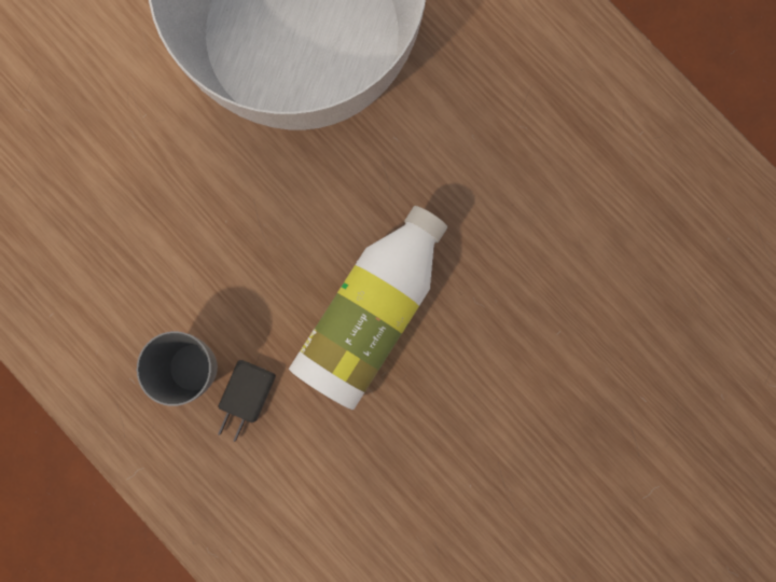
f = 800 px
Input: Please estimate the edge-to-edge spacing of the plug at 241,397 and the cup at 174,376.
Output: 0.010 m.
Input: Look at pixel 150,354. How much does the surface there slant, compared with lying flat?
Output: 85°.
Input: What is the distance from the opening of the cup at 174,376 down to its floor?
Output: 0.056 m.
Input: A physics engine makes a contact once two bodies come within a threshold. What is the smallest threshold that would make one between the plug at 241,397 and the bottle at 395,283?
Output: 0.016 m.
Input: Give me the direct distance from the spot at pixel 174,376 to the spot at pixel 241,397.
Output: 0.057 m.
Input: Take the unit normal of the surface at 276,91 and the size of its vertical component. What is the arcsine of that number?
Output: 90°.
